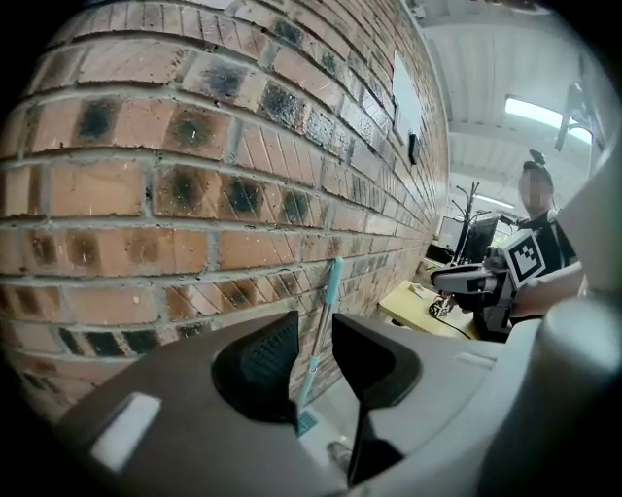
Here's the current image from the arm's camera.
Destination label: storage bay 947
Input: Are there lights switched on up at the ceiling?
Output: Yes, bright strip lights are on at the ceiling.
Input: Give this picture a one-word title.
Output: Gripper
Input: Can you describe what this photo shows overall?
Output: A wide, round-edged view looks past a pair of dark gripper jaws towards a patterned brick wall, with a slim light-blue and silver stick near the jaws. On the right, a person with a blurred face is in a room with a pale ceiling and bright strip lights, near a device bearing a black-and-white square marker.
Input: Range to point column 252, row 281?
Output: 0.19 m.
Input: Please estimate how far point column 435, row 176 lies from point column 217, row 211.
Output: 1.46 m.
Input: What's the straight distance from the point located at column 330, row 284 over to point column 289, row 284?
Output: 0.09 m.
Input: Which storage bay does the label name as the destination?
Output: Storage bay 947
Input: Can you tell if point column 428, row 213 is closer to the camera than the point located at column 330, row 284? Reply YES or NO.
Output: NO.
